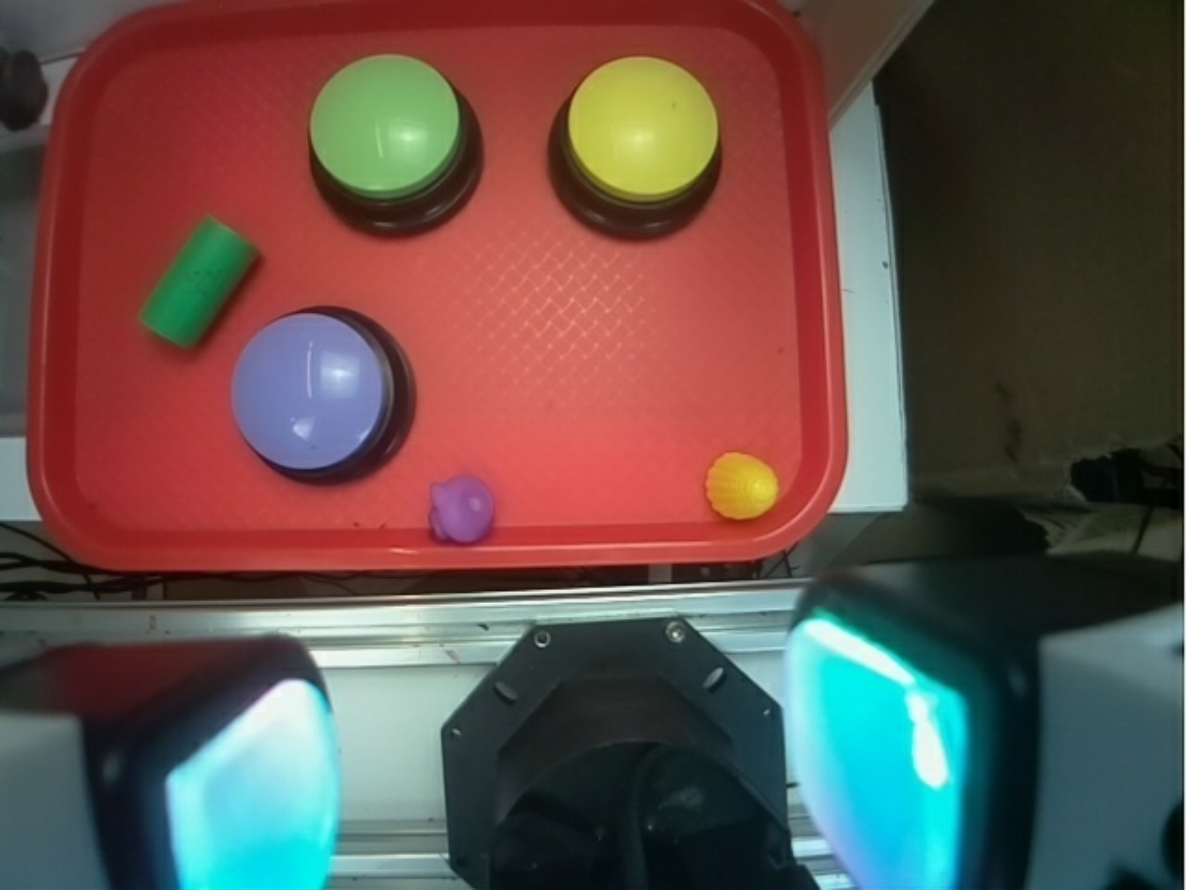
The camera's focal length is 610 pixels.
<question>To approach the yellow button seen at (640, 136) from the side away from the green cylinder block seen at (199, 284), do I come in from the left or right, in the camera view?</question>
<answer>Right</answer>
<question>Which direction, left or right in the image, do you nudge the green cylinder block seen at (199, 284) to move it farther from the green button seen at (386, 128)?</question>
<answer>Left</answer>
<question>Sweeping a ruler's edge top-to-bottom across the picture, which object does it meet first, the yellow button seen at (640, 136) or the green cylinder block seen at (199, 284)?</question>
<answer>The yellow button</answer>
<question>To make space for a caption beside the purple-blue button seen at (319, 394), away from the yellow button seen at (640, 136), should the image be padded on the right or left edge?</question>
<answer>Left</answer>
